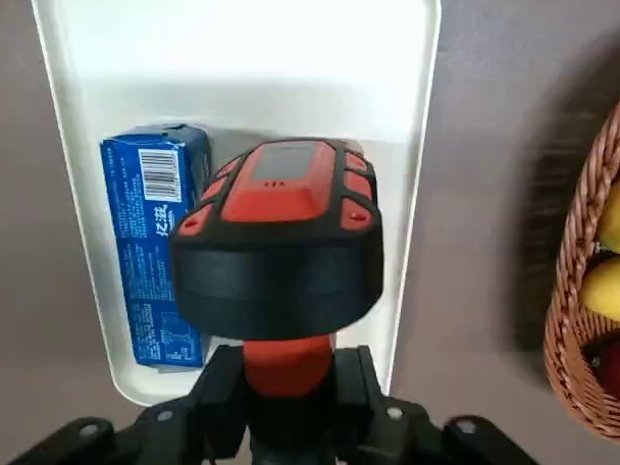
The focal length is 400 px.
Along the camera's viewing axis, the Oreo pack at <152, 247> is 10.6 in out.
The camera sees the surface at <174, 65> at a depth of 11.0 in.
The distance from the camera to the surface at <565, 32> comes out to 10.3 in.
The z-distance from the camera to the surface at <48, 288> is 13.9 in.
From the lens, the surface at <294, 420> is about 4.5 in away.
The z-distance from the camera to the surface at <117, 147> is 9.7 in.
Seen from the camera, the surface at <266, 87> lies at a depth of 11.1 in.
